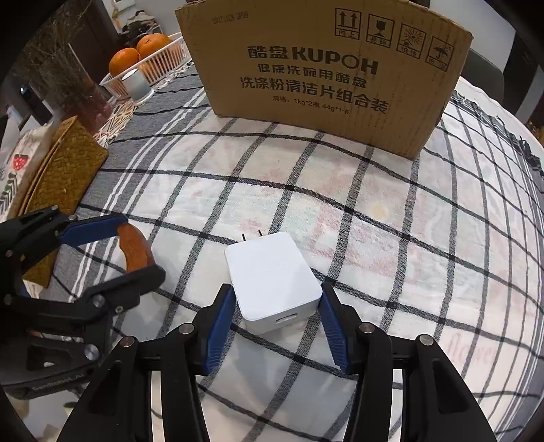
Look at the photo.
Can you estimate how wide the white charger actually is? Spell it out. -> Four centimetres.
How much distance separates the camera from the brown cardboard box? Spell it out. -> Eleven centimetres.
Taking depth into account, what's the distance between the brown cardboard box near (367, 71) and the white charger near (278, 292)? Spell it out. -> Sixteen centimetres.
